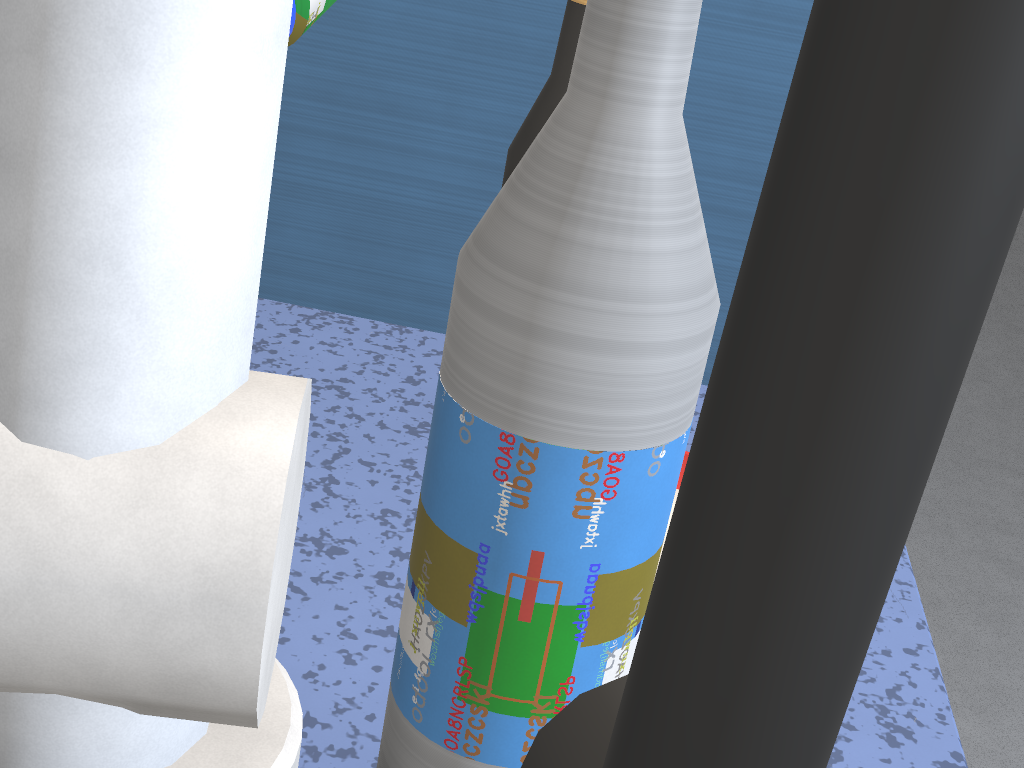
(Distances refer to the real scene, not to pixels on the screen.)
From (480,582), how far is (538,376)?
6.8 centimetres

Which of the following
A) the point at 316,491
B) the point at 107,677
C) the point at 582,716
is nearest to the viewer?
the point at 582,716

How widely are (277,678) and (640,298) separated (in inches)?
7.19

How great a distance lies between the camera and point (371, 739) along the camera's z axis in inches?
19.90

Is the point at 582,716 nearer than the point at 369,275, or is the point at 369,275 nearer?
the point at 582,716

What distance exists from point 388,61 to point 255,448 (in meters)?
0.683

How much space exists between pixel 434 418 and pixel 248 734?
11.3 centimetres

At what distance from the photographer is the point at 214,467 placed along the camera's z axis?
1.240 feet

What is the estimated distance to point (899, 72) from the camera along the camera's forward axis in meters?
0.246

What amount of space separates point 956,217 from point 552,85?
449mm

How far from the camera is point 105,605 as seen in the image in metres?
0.373

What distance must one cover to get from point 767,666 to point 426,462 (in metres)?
0.168

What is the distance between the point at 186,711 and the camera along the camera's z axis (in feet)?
1.316

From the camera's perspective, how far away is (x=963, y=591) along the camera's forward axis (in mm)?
2225

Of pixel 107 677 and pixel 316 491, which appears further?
pixel 316 491

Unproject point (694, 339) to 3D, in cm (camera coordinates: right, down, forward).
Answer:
(5.0, -1.2, 39.8)

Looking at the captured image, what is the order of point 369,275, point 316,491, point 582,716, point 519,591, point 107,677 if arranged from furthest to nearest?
point 369,275 > point 316,491 > point 519,591 > point 107,677 > point 582,716

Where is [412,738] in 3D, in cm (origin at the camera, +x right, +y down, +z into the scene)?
(-3.1, 11.0, 45.4)

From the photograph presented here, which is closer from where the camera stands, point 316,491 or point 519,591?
point 519,591

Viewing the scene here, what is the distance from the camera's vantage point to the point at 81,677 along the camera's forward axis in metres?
0.385

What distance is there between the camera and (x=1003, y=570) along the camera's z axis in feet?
7.572

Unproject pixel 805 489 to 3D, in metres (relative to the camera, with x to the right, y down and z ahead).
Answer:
(0.055, 0.020, 0.275)

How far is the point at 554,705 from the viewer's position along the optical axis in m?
0.434
